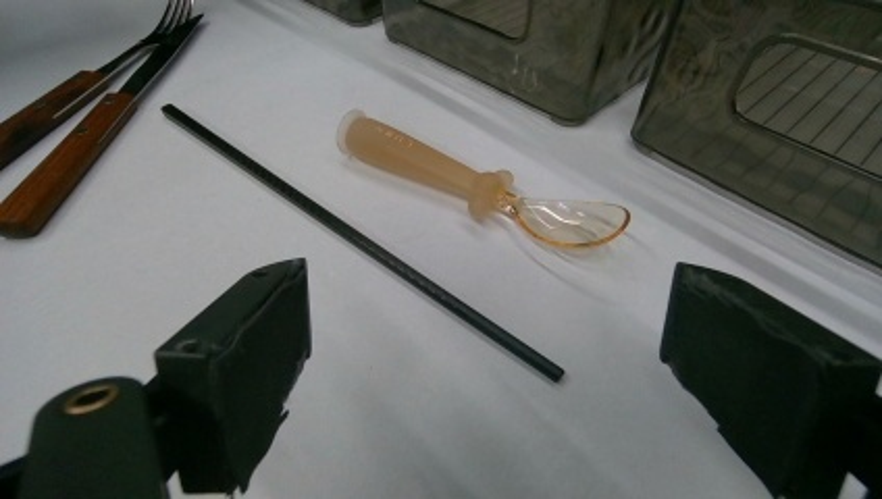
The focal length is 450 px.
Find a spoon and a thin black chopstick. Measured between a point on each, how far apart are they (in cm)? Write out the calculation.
Spoon: pixel (571, 223), depth ≈ 18.0 cm
Thin black chopstick: pixel (533, 358), depth ≈ 14.1 cm
Offset across the image ≈ 5.0 cm
Depth offset = 18.0 − 14.1 = 3.9 cm
Distance = √(offset across the image² + depth offset²) = √(5.0² + 3.9²) = 6.3 cm
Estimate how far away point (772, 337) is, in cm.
6.7
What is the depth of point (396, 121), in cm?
22.9
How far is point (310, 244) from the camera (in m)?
0.178
